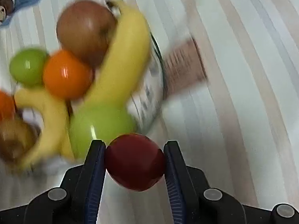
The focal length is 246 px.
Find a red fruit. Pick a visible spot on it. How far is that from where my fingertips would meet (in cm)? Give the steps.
Where the fingertips would meet: pixel (135, 151), depth ≈ 12.9 cm
Red fruit: pixel (135, 162), depth ≈ 11.8 cm
Ahead = object depth - fingertip depth = 11.8 - 12.9 = -1.1 cm
Right of the fingertips ≈ -0.1 cm
Down from the fingertips ≈ 0.2 cm
Straight-line distance = √(ahead² + right² + down²) = √((-1.1)² + (-0.1)² + 0.2²) = 1.1 cm
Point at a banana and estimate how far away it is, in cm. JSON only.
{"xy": [120, 58], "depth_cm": 21.6}
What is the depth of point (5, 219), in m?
0.064
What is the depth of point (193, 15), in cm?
22.1
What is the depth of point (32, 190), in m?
0.278
